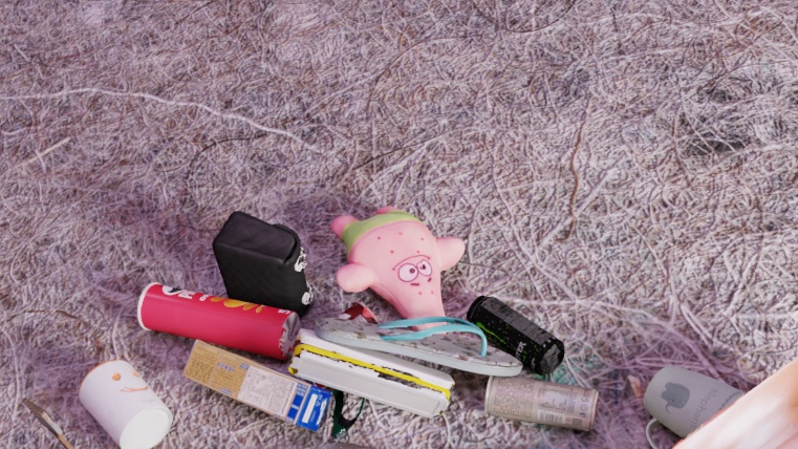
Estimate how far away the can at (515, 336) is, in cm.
126.6
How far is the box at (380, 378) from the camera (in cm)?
122.0
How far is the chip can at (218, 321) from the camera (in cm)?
134.3
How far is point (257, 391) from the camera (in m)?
1.229
